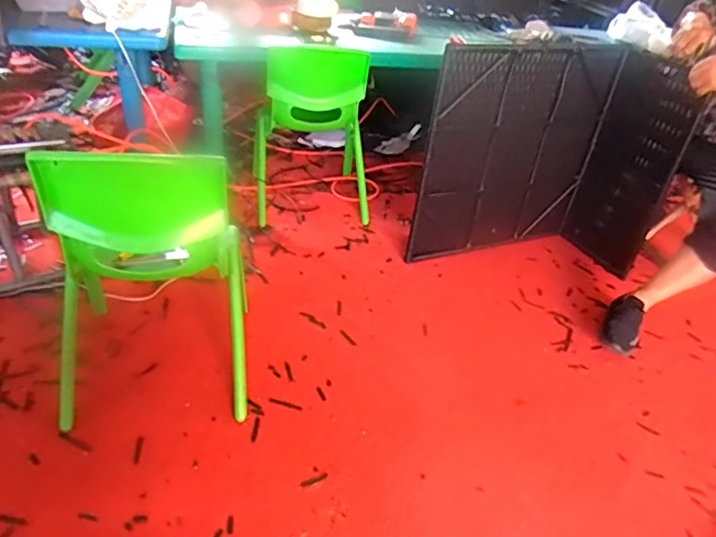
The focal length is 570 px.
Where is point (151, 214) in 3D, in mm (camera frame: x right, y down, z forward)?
(-346, -91, 944)

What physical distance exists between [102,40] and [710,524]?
1.790m

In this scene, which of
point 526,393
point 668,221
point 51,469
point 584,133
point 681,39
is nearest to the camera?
point 51,469

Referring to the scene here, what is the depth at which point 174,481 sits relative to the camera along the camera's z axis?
99.7 centimetres

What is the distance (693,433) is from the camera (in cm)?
122.1

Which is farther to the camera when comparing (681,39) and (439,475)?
(681,39)

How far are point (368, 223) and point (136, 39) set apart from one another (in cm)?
85.8

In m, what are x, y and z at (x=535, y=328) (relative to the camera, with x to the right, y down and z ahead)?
(0.463, 0.156, 1.472)

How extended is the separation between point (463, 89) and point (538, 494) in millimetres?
949

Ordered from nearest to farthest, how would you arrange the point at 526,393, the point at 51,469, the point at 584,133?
1. the point at 51,469
2. the point at 526,393
3. the point at 584,133

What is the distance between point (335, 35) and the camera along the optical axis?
1928 mm

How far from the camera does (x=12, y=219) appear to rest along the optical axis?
156.2 cm

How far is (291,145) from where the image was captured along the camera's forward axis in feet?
7.425

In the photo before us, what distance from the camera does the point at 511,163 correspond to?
5.388 feet

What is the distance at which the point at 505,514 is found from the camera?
1.017 meters

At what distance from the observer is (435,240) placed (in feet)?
5.489

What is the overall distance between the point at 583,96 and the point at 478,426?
3.337 feet

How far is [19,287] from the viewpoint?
1.394 m

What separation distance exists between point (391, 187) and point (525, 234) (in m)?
0.563

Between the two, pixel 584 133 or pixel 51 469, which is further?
pixel 584 133

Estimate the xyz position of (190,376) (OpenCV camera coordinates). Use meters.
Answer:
(-0.361, 0.231, 1.215)

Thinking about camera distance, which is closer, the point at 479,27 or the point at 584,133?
the point at 584,133

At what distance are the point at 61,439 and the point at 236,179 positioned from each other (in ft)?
3.916
